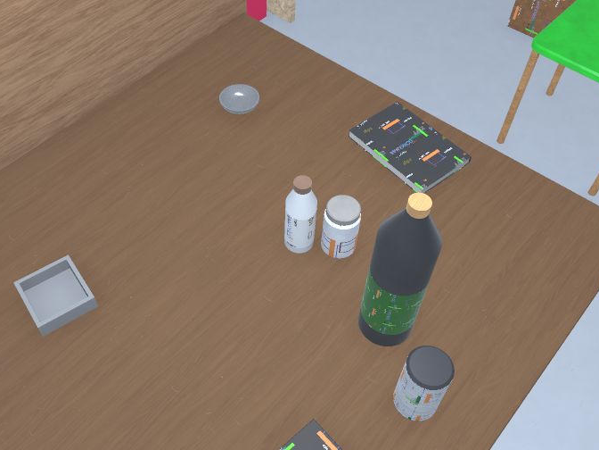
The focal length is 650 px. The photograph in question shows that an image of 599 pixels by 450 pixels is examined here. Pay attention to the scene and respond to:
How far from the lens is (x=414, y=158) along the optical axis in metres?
1.277

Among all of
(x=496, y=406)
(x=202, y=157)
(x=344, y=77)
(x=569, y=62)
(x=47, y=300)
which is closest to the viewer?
(x=496, y=406)

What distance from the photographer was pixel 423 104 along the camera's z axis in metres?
2.671

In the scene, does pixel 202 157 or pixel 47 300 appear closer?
pixel 47 300

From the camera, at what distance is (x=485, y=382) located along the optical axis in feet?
3.335

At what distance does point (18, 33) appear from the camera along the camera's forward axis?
1.112 metres

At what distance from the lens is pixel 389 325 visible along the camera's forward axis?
99.2 centimetres

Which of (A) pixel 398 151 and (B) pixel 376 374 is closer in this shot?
(B) pixel 376 374

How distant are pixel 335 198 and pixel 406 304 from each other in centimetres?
23.4

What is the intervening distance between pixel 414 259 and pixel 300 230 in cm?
28.5

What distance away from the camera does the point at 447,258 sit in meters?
1.157

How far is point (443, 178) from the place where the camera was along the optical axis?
4.152 ft

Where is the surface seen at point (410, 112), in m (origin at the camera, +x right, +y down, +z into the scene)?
(0.230, -0.234, 1.358)

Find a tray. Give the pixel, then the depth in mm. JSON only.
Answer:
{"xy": [55, 295], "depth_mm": 1075}

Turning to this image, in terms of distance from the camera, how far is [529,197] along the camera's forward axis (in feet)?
4.102

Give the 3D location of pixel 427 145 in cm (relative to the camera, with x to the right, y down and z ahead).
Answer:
(25.3, -15.7, 129.9)

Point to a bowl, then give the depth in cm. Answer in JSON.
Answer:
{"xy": [239, 98], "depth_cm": 138.6}

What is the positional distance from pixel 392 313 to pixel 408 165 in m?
0.395

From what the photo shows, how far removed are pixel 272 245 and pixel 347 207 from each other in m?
0.165

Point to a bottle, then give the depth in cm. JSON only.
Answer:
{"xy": [300, 216], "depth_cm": 106.8}
